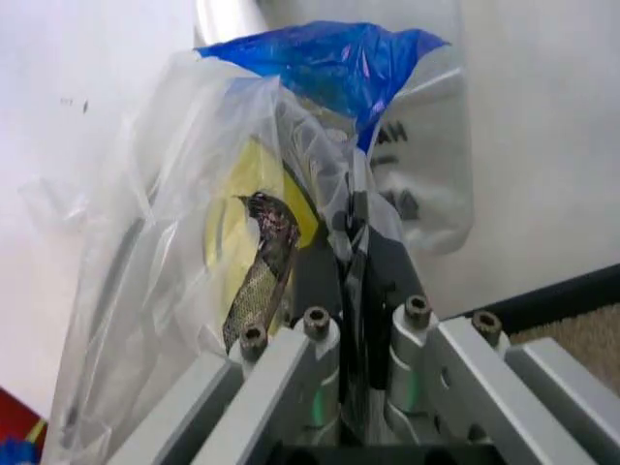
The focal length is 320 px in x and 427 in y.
The depth at the bag at <291, 127> is 13.4 centimetres.
Point <512, 93> has a depth from the camera of 30.5 centimetres.
Ranking point <555, 146> and point <560, 238> by depth, the farther comes out as point <560, 238>.
The distance from the camera to point <274, 108> is 13.6 centimetres.
Point <592, 307> sits 41.4 centimetres from the camera.
The distance from the camera to point <541, 295> is 41.9 centimetres.
